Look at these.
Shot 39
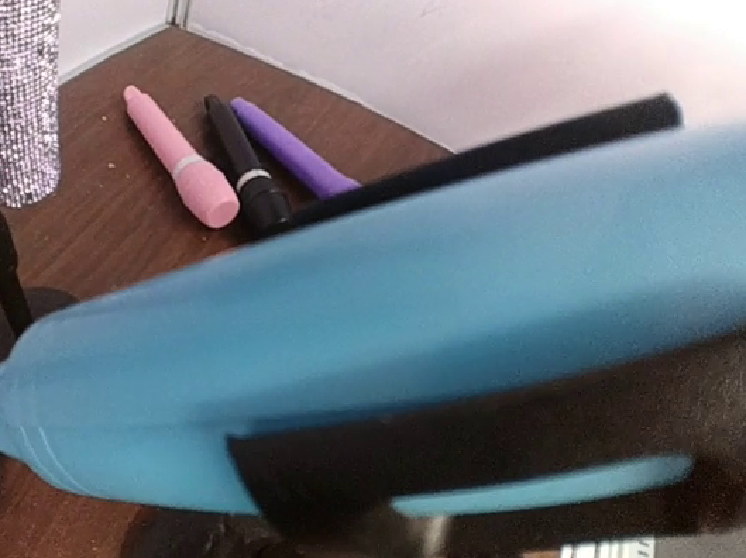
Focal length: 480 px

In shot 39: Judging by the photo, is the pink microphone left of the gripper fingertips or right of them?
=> Left
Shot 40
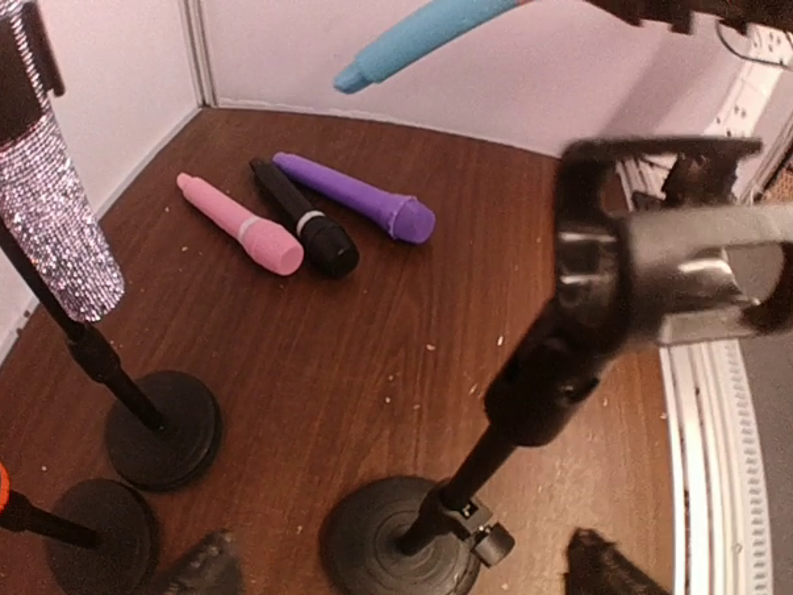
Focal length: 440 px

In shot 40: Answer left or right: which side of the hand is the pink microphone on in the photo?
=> Left
